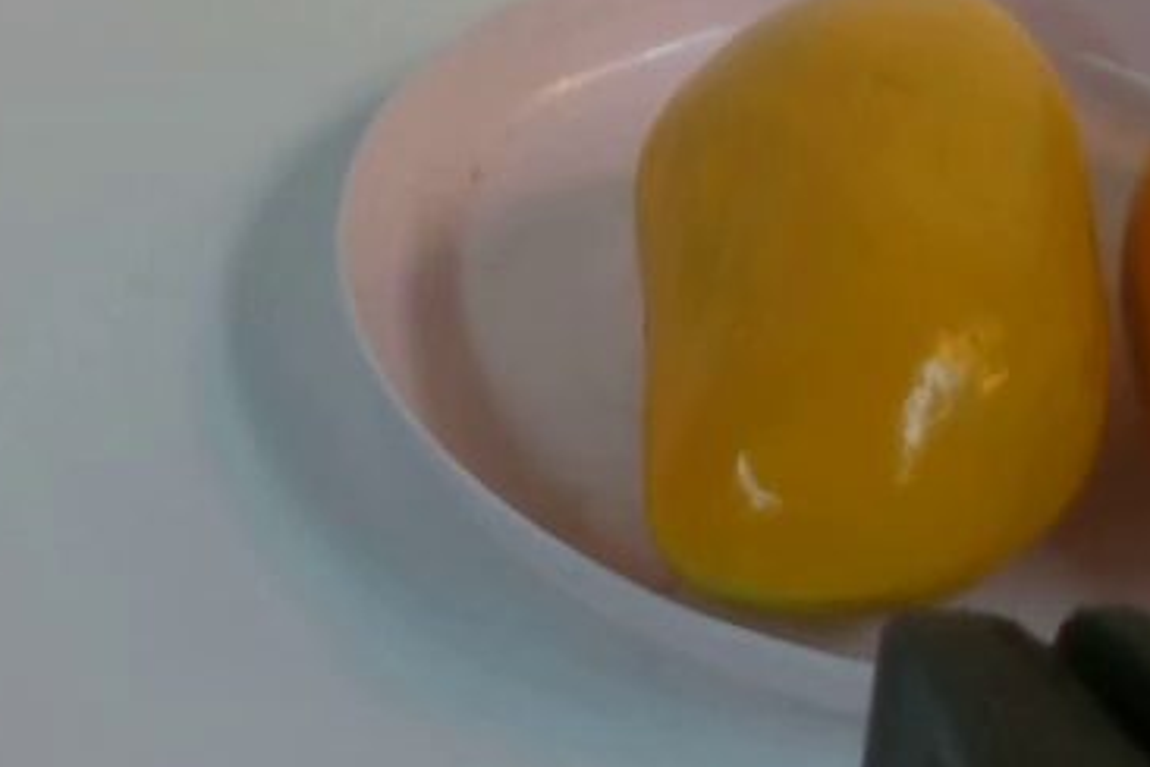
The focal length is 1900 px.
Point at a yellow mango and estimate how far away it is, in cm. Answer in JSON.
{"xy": [859, 196], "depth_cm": 25.6}
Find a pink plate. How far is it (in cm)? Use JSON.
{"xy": [488, 278], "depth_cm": 33.3}
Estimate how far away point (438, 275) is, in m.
0.33
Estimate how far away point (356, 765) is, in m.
0.26
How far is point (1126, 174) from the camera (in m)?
0.35
